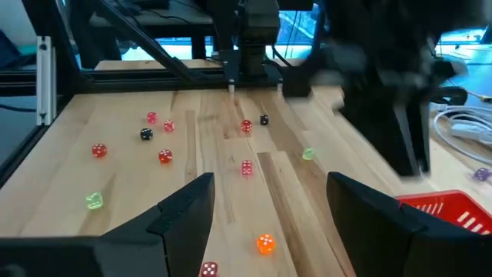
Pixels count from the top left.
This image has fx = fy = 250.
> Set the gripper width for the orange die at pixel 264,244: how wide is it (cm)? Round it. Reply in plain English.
From the image, the width of the orange die at pixel 264,244 is estimated at 2 cm.
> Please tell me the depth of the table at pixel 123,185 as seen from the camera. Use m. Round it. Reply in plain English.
The range from the camera to the table at pixel 123,185 is 0.30 m.
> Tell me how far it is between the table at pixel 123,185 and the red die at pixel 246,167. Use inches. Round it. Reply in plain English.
The straight-line distance between the table at pixel 123,185 and the red die at pixel 246,167 is 6 in.
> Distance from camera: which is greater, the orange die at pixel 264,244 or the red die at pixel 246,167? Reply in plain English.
Depth comparison of the orange die at pixel 264,244 and the red die at pixel 246,167: the farther is the red die.
